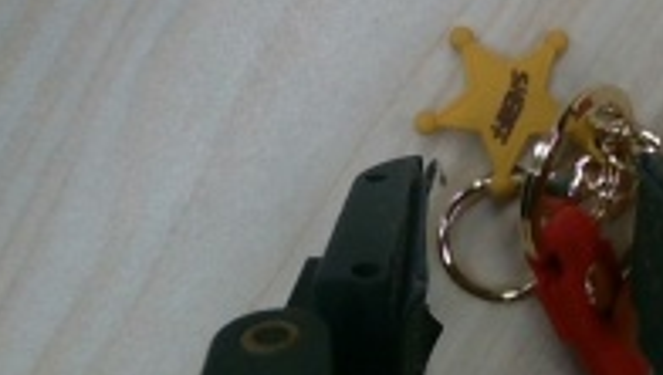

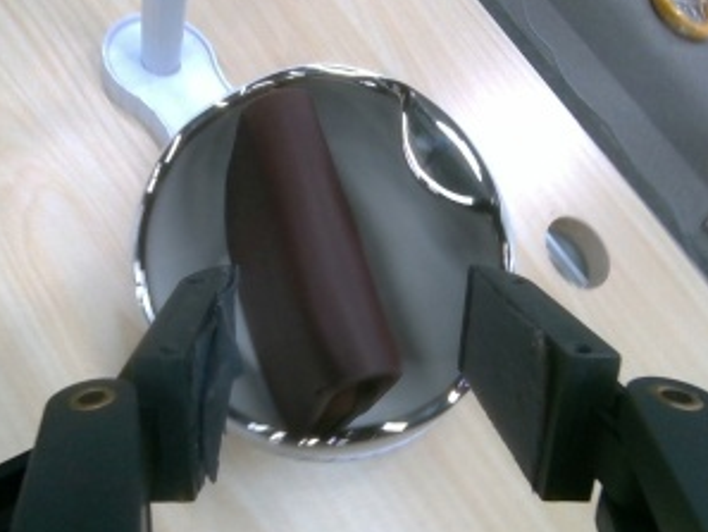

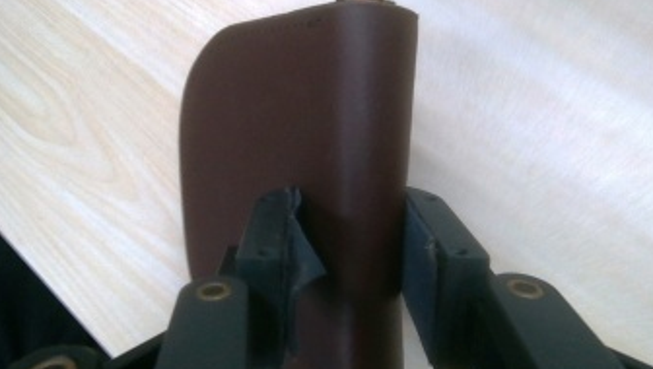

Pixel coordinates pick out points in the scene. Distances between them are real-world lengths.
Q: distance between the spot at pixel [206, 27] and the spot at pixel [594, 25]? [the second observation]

That's roughly 171.0 cm.

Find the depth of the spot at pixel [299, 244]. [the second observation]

The spot at pixel [299, 244] sits about 14.9 cm away.

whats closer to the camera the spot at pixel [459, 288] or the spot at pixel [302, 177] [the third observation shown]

The spot at pixel [459, 288] sits closer.

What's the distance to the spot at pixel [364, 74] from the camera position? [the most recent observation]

Maybe 8.6 cm.

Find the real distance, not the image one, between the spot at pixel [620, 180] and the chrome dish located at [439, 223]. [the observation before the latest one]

Best guess: 27.8 cm.

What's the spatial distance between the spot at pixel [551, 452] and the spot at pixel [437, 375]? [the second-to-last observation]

It's about 8.9 cm.

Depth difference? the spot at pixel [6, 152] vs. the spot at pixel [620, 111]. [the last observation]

Just about 6.9 cm.

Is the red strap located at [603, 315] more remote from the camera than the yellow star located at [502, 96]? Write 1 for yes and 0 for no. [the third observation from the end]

0

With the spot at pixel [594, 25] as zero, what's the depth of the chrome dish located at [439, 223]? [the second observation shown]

Something like -150.4 cm.

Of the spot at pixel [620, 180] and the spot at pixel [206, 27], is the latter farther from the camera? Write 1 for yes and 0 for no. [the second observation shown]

0

